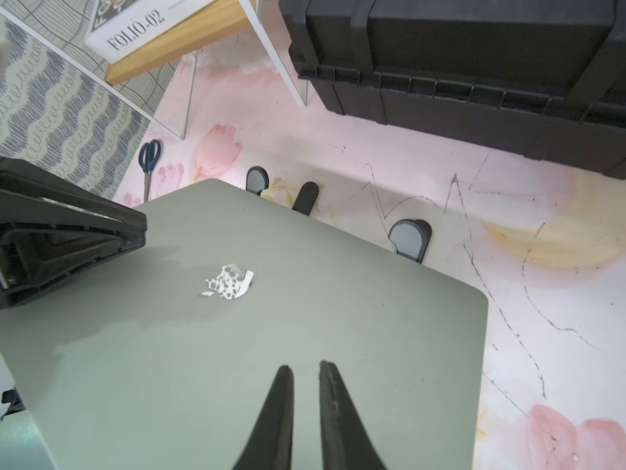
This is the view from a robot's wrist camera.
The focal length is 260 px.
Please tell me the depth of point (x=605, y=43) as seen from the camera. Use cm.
17.3 centimeters
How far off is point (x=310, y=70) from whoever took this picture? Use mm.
328 millimeters
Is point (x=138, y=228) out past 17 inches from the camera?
no
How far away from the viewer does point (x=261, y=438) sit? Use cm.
6.3 centimeters
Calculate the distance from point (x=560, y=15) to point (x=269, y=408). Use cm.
27.3 centimeters
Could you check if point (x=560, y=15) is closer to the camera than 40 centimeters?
yes
